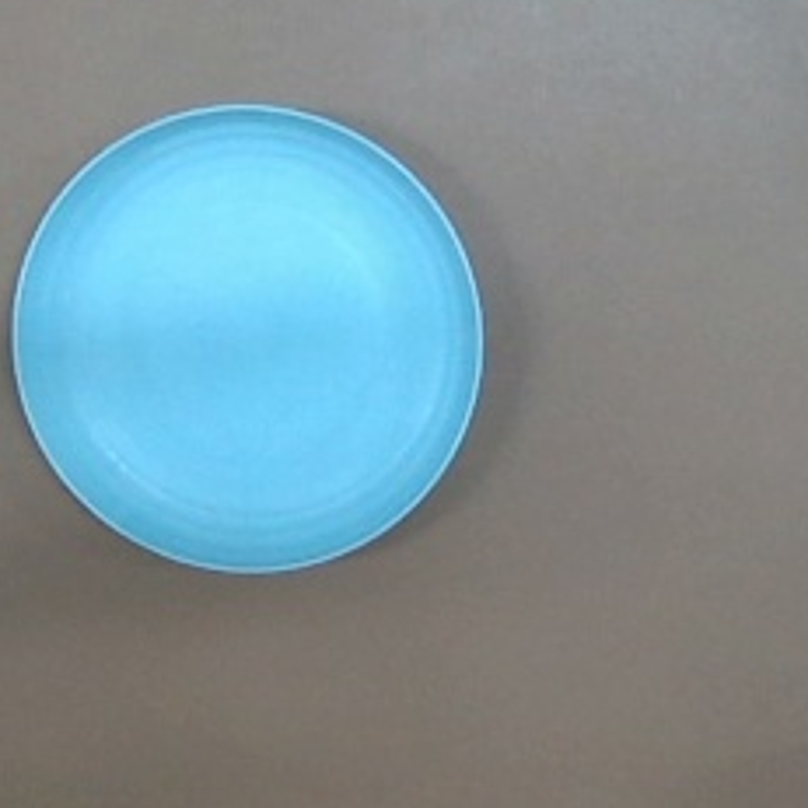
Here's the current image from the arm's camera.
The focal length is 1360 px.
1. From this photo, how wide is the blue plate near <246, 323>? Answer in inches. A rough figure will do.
8 in
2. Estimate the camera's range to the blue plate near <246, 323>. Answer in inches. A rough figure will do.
23 in
